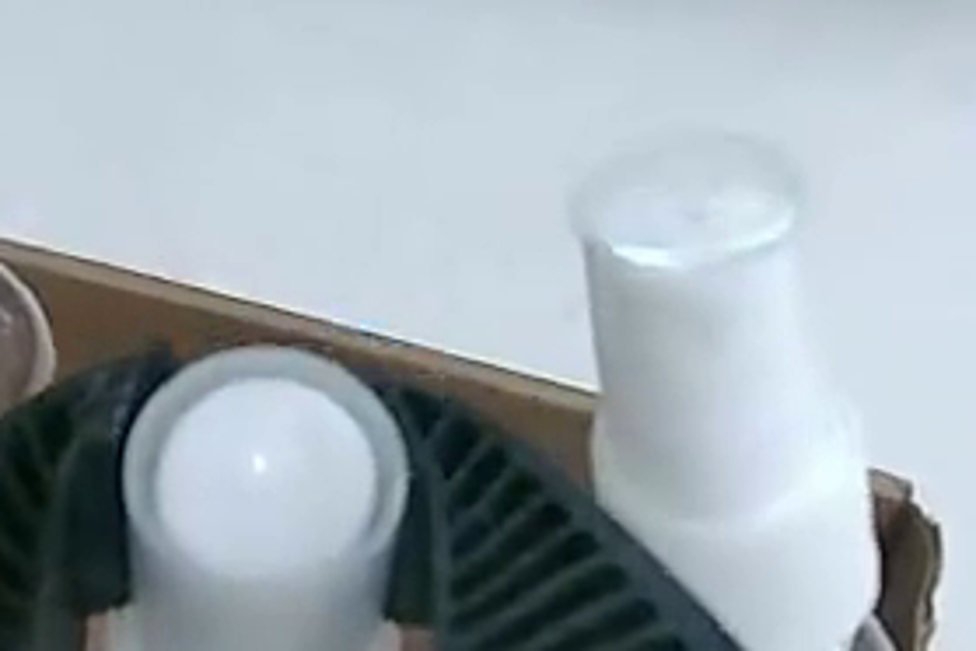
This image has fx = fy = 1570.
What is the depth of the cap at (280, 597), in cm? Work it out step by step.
True size ≈ 1.9 cm
Endpoints: (136, 591), (384, 602)
Size in pixels = √((384 - 136)² + (602 - 591)²) = 248 px
Distance from the camera = focal length × true size / size in pixels = 1570 × 1.9 / 248 = 12.0 cm
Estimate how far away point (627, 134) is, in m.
0.36
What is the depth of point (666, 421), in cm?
12.4
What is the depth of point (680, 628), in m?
0.10
